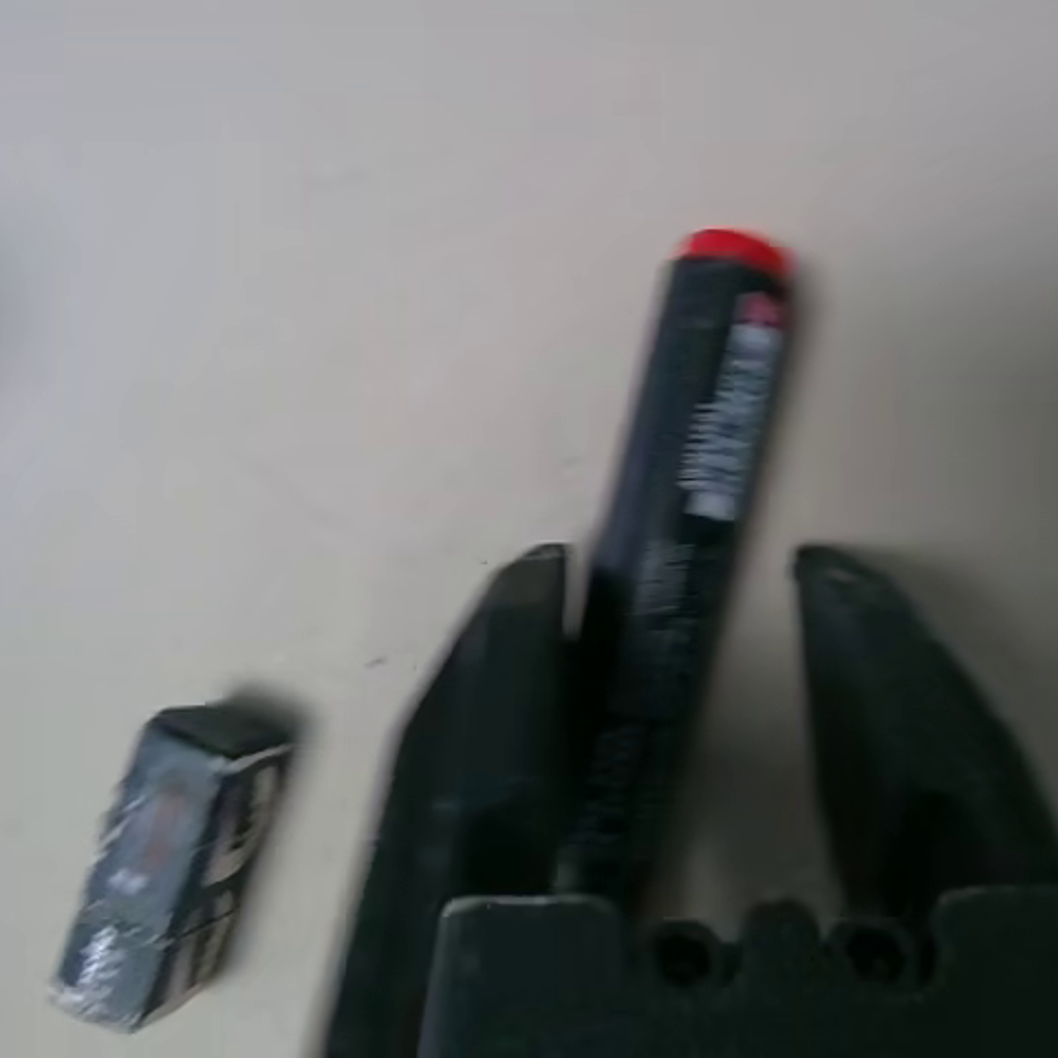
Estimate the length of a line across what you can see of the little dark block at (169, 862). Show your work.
True size ≈ 2.1 cm
Opposite edges: (101, 838), (242, 888)
Size in pixels = √((242 − 101)² + (888 − 838)²) = 150 px
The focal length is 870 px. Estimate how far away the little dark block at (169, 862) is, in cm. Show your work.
Depth = focal length × true size / size in pixels = 870 × 2.1 / 150 = 12.2 cm
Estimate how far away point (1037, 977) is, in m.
0.06
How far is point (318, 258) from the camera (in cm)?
14.3
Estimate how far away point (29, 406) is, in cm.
15.1
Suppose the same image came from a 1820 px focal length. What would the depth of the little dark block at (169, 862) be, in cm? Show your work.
Depth = focal length × true size / size in pixels = 1820 × 2.1 / 150 = 25.5 cm
